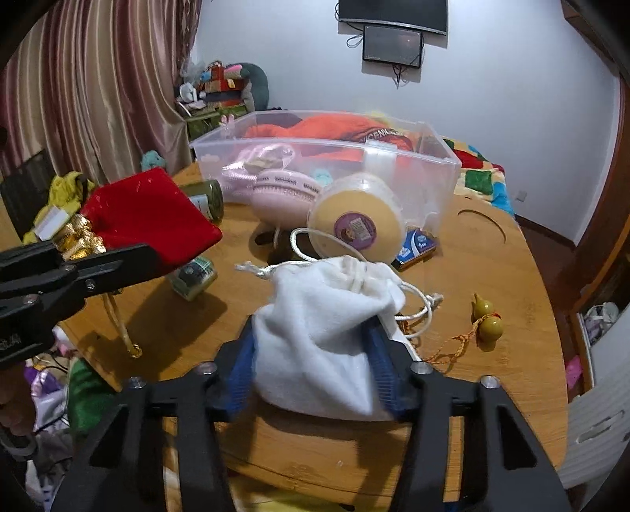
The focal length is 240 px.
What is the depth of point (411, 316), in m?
0.150
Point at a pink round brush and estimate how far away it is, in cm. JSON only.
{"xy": [284, 193], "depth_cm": 16.6}
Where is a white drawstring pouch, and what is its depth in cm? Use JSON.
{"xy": [327, 335], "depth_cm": 9.6}
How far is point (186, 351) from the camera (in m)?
0.134
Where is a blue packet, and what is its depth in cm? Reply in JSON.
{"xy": [417, 244], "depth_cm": 19.1}
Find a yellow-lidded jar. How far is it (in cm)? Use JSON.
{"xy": [358, 221], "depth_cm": 15.2}
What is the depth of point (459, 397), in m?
0.060
